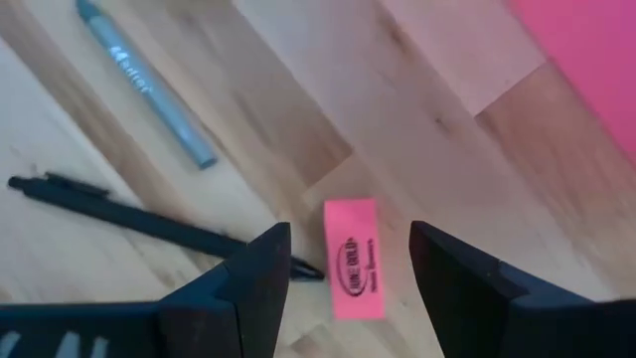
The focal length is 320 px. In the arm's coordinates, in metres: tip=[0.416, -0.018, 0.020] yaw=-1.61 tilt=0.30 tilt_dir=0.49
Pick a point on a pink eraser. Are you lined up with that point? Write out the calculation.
Pink eraser: at (352, 260)
Where the gripper would land: (358, 219)
Error right in the image ~ -0.002 m
Error up in the image ~ -0.017 m
Image right, in the arm's axes = (cos(yaw), sin(yaw)) = (cos(-1.61), sin(-1.61)) = (-0.039, -0.999)
Image up, in the arm's axes = (-sin(yaw), cos(yaw)) = (0.999, -0.039)
Move = error right * image right + error up * image up = -0.002 * (-0.039, -0.999) + (-0.017) * (0.999, -0.039) = (-0.017, 0.003) m
New position = tip + move = (0.416, -0.018) + (-0.017, 0.003) = (0.399, -0.015) m
Length of the move = sqrt((-0.017)**2 + 0.003**2) = 0.017 m
Lined up (within 0.02 m)? 0.017 < 0.02, so yes
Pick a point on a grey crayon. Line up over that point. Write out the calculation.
Grey crayon: at (144, 85)
Where the gripper would land: (358, 219)
Error right in the image ~ -0.087 m
Error up in the image ~ 0.055 m
Image right, in the arm's axes = (cos(yaw), sin(yaw)) = (cos(-1.61), sin(-1.61)) = (-0.039, -0.999)
Image up, in the arm's axes = (-sin(yaw), cos(yaw)) = (0.999, -0.039)
Move = error right * image right + error up * image up = -0.087 * (-0.039, -0.999) + 0.055 * (0.999, -0.039) = (0.058, 0.085) m
New position = tip + move = (0.416, -0.018) + (0.058, 0.085) = (0.474, 0.067) m
Length of the move = sqrt(0.058**2 + 0.085**2) = 0.103 m
Lined up to begin with (within 0.02 m)? 0.103 >= 0.02, so no
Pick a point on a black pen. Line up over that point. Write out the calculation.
Black pen: at (149, 224)
Where the gripper would land: (358, 219)
Error right in the image ~ -0.090 m
Error up in the image ~ -0.004 m
Image right, in the arm's axes = (cos(yaw), sin(yaw)) = (cos(-1.61), sin(-1.61)) = (-0.039, -0.999)
Image up, in the arm's axes = (-sin(yaw), cos(yaw)) = (0.999, -0.039)
Move = error right * image right + error up * image up = -0.090 * (-0.039, -0.999) + (-0.004) * (0.999, -0.039) = (0.000, 0.090) m
New position = tip + move = (0.416, -0.018) + (0.000, 0.090) = (0.416, 0.072) m
Length of the move = sqrt(0.000**2 + 0.090**2) = 0.090 m
Lined up to begin with (within 0.02 m)? 0.090 >= 0.02, so no
